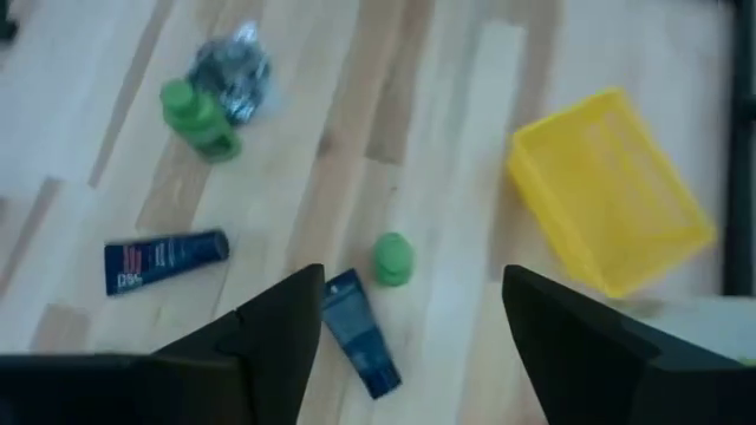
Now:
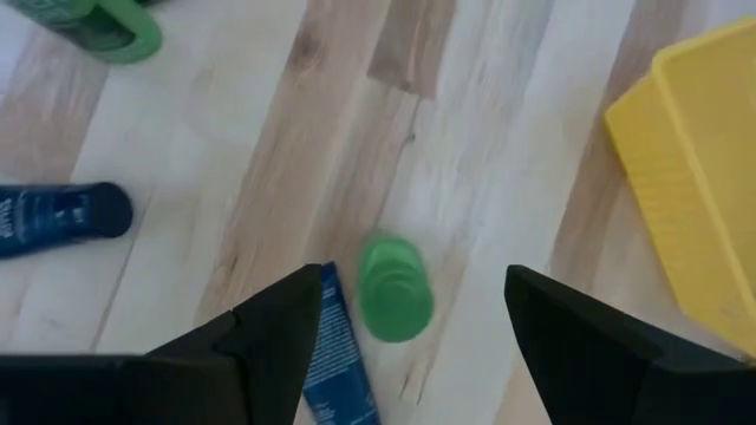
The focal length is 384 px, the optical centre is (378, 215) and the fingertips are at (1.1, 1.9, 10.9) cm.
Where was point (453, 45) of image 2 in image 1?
[412, 135]
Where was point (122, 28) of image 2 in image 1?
[226, 143]
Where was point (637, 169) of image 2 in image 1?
[531, 195]
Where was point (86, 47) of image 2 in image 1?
[208, 156]
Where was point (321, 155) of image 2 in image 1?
[341, 204]
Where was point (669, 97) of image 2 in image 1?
[524, 155]
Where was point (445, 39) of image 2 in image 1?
[407, 133]
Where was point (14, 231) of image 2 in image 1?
[167, 261]
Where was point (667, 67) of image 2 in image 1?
[524, 140]
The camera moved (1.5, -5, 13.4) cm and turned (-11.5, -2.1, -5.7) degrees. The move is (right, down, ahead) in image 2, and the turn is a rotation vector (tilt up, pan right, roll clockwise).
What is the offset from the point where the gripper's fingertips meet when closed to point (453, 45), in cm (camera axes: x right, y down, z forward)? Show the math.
Match in image 1: (412, 135)
Lens distortion: small, but the shift is too small to rely on once the turn is undone
Estimated depth ≈ 22.2 cm
Right of the camera = (x - centre x) × depth / focal length = (453 - 378) × 22.2 / 384 = 4.3 cm
Down from the camera = (y - centre y) × depth / focal length = (45 - 215) × 22.2 / 384 = -9.8 cm
Offset = (right, down, depth) - fingertips = (4.3, -9.8, 22.2) - (1.1, 1.9, 10.9) = (3.2, -11.7, 11.3) cm
Is that point where the fingertips would close? no
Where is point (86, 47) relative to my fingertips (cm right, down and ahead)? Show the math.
Match in image 1: (208, 156)
Lens distortion: small
Corrected for the turn = (208, 156) rotated by (11.5, 2.1, 5.7) degrees = (226, 58)
Shift in x = 226 - 86 = 140 px
Pixels from centre = 226 - 378 = -152 px
Depth = (focal length × move right - pixels from centre × move ahead) / shift = (384 × 1.5 - (-152) × 13.4) / 140 = (576 - (-2036.8)) / 140 = 2612.8 / 140 = 18.7 cm
Right of the camera ≈ -14.4 cm
Down from the camera ≈ -8.3 cm
Offset = (right, down, depth) - fingertips = (-14.4, -8.3, 18.7) - (1.1, 1.9, 10.9) = (-15.5, -10.2, 7.8) cm
Is that point where the fingertips would close? no
